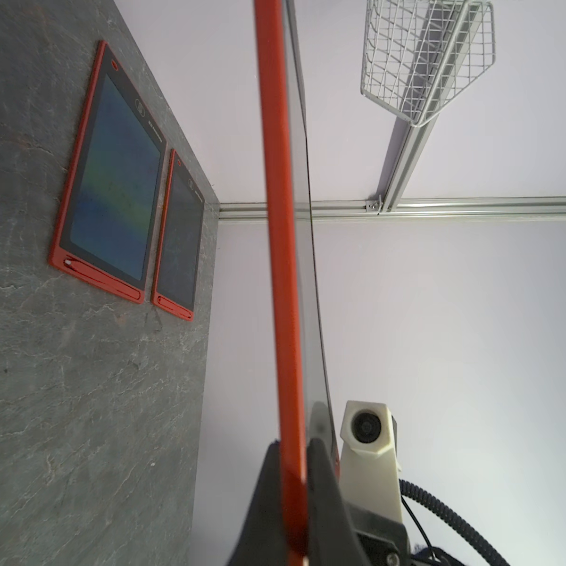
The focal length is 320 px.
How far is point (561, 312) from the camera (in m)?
0.693
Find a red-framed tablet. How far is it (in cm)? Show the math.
Pixel: (107, 213)
Edges: (94, 285), (137, 90)
Size in the image = √((137 - 94)² + (285 - 90)²) = 200 px
True size ≈ 22.4 cm
Distance = focal length · true size / size in the image = 320 · 22.4 / 200 = 35.8 cm
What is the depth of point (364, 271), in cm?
74.4
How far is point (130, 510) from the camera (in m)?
0.370
